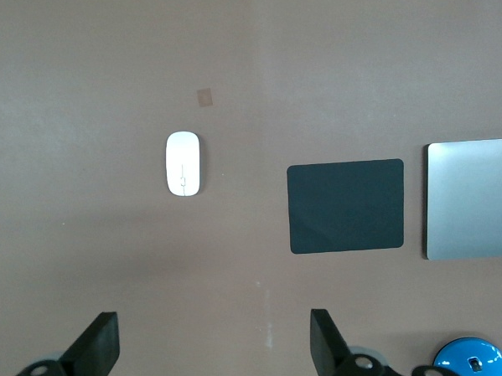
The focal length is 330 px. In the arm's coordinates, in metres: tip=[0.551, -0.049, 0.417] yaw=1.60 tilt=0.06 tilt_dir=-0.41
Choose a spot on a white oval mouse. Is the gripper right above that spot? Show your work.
White oval mouse: at (182, 160)
Where the gripper would land: (237, 194)
Error right in the picture ≈ -0.094 m
Error up in the picture ≈ 0.063 m
Picture right, in the arm's axes = (cos(yaw), sin(yaw)) = (cos(1.60), sin(1.60)) = (-0.029, 1.000)
Picture up, in the arm's axes = (-sin(yaw), cos(yaw)) = (-1.000, -0.029)
Move = error right * picture right + error up * picture up = -0.094 * (-0.029, 1.000) + 0.063 * (-1.000, -0.029) = (-0.060, -0.096) m
New position = tip + move = (0.551, -0.049) + (-0.060, -0.096) = (0.491, -0.145) m
Length of the move = sqrt((-0.060)^2 + (-0.096)^2) = 0.113 m
Lined up (within 0.02 m)? 0.113 >= 0.02, so no
